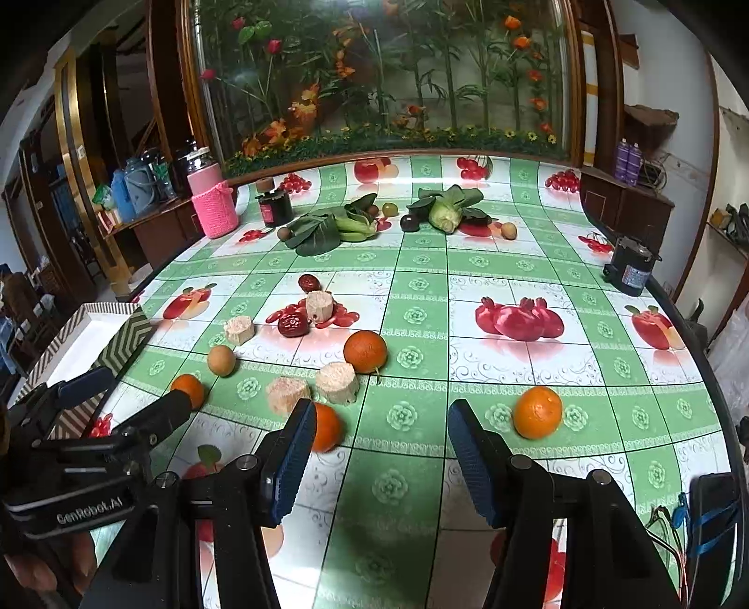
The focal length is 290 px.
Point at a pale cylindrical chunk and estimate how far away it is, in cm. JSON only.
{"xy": [336, 381], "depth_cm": 19.3}
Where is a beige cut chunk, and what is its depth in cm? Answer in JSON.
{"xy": [284, 392], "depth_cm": 18.9}
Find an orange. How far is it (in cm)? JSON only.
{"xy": [537, 415], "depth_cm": 14.7}
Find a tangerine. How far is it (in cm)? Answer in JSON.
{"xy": [328, 424], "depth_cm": 16.6}
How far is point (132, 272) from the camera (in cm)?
152.3
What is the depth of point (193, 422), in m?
0.19
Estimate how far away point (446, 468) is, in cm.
15.6
